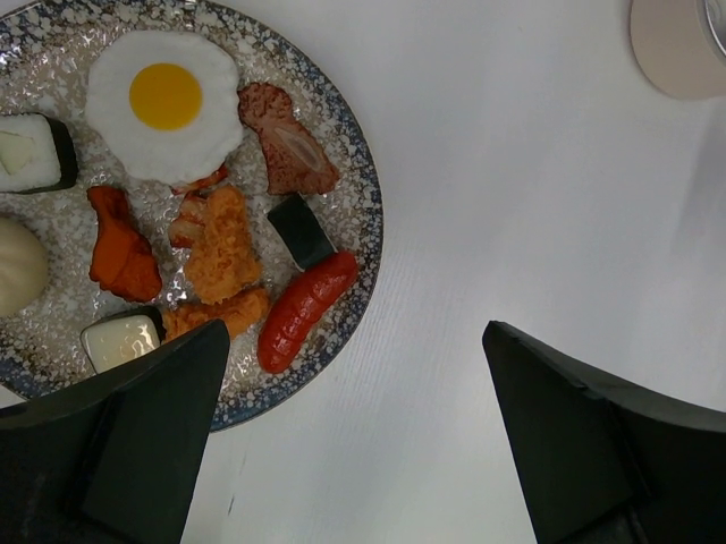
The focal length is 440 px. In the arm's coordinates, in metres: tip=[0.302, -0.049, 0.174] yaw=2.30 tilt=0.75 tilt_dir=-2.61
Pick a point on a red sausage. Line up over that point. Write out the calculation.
Red sausage: pixel (313, 291)
Going straight down, the gripper lands at: (324, 280)
Gap right in the picture ≈ -0.007 m
Gap up in the picture ≈ -0.007 m
Picture right, in the arm's axes = (cos(yaw), sin(yaw)) = (cos(2.30), sin(2.30)) = (-0.666, 0.746)
Picture up, in the arm's axes = (-sin(yaw), cos(yaw)) = (-0.746, -0.666)
Move = gap right × picture right + gap up × picture up = -0.007 × (-0.666, 0.746) + (-0.007) × (-0.746, -0.666) = (0.010, -0.001) m
Goal = tip + move = (0.302, -0.049) + (0.010, -0.001) = (0.312, -0.050) m
Length of the move = √(0.010² + (-0.001)²) = 0.010 m
Lined up before the move (within 0.02 m)? 0.010 < 0.02, so yes
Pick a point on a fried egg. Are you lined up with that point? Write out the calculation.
Fried egg: pixel (162, 99)
Going straight down, the gripper lands at: (324, 280)
Gap right in the picture ≈ -0.092 m
Gap up in the picture ≈ 0.105 m
Picture right, in the arm's axes = (cos(yaw), sin(yaw)) = (cos(2.30), sin(2.30)) = (-0.666, 0.746)
Picture up, in the arm's axes = (-sin(yaw), cos(yaw)) = (-0.746, -0.666)
Move = gap right × picture right + gap up × picture up = -0.092 × (-0.666, 0.746) + 0.105 × (-0.746, -0.666) = (-0.017, -0.139) m
Goal = tip + move = (0.302, -0.049) + (-0.017, -0.139) = (0.285, -0.188) m
Length of the move = √((-0.017)² + (-0.139)²) = 0.140 m
Lined up (within 0.02 m)? 0.140 ≥ 0.02, so no
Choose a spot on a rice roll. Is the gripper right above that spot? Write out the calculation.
Rice roll: pixel (39, 163)
Going straight down, the gripper lands at: (324, 280)
Gap right in the picture ≈ -0.158 m
Gap up in the picture ≈ 0.068 m
Picture right, in the arm's axes = (cos(yaw), sin(yaw)) = (cos(2.30), sin(2.30)) = (-0.666, 0.746)
Picture up, in the arm's axes = (-sin(yaw), cos(yaw)) = (-0.746, -0.666)
Move = gap right × picture right + gap up × picture up = -0.158 × (-0.666, 0.746) + 0.068 × (-0.746, -0.666) = (0.054, -0.163) m
Goal = tip + move = (0.302, -0.049) + (0.054, -0.163) = (0.356, -0.212) m
Length of the move = √(0.054² + (-0.163)²) = 0.172 m
Lined up (within 0.02 m)? 0.172 ≥ 0.02, so no
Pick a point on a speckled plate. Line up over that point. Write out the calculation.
Speckled plate: pixel (51, 40)
Going straight down, the gripper lands at: (324, 280)
Gap right in the picture ≈ -0.154 m
Gap up in the picture ≈ 0.138 m
Picture right, in the arm's axes = (cos(yaw), sin(yaw)) = (cos(2.30), sin(2.30)) = (-0.666, 0.746)
Picture up, in the arm's axes = (-sin(yaw), cos(yaw)) = (-0.746, -0.666)
Move = gap right × picture right + gap up × picture up = -0.154 × (-0.666, 0.746) + 0.138 × (-0.746, -0.666) = (0.000, -0.207) m
Goal = tip + move = (0.302, -0.049) + (0.000, -0.207) = (0.302, -0.256) m
Length of the move = √(0.000² + (-0.207)²) = 0.207 m
Lined up before the move (within 0.02 m)? 0.207 ≥ 0.02, so no
